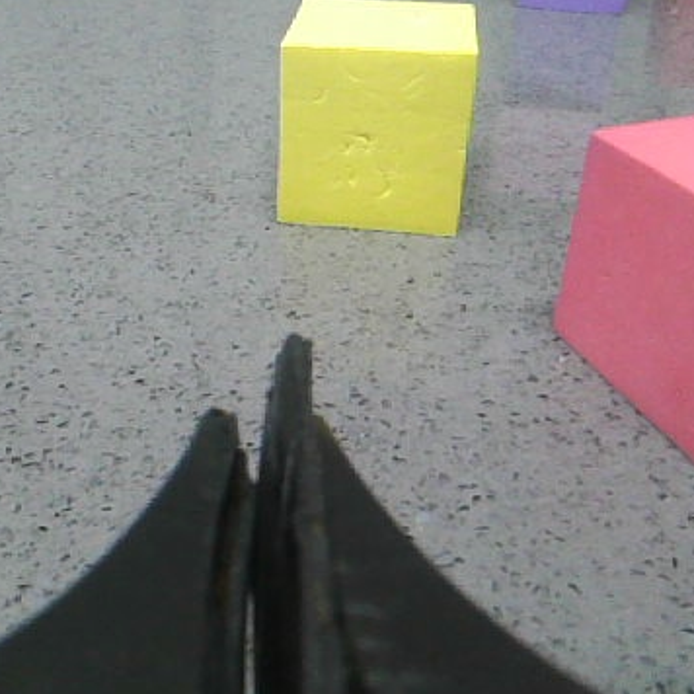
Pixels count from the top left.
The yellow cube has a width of 6.0cm.
